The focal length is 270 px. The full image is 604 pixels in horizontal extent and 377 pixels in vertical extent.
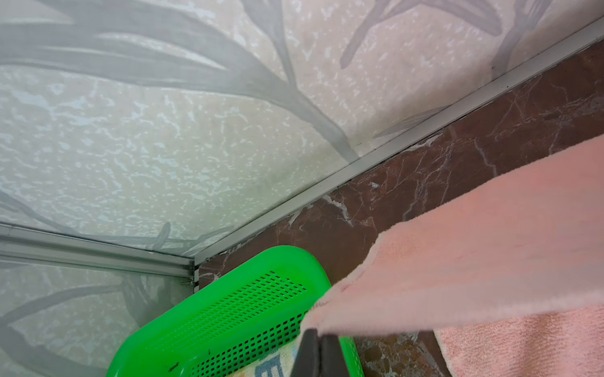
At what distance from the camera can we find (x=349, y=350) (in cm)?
25.7

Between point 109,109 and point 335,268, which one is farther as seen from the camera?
point 335,268

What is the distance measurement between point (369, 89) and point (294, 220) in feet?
0.66

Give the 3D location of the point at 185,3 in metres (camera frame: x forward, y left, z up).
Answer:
(0.215, 0.087, 0.131)

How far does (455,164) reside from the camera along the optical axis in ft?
0.98

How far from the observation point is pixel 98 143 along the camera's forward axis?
1.000 ft

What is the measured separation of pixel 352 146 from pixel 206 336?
326mm

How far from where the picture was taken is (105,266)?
1.470 ft

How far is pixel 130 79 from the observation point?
0.839 ft

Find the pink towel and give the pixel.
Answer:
(546, 243)

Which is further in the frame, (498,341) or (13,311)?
(13,311)

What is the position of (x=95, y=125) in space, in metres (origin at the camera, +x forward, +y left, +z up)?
(0.287, 0.201, 0.058)

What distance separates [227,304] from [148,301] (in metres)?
0.24

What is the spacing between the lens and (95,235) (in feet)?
1.43

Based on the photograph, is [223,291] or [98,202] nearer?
[223,291]

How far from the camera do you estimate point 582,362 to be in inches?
7.63

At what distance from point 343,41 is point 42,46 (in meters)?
0.24

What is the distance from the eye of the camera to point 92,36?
0.22 m
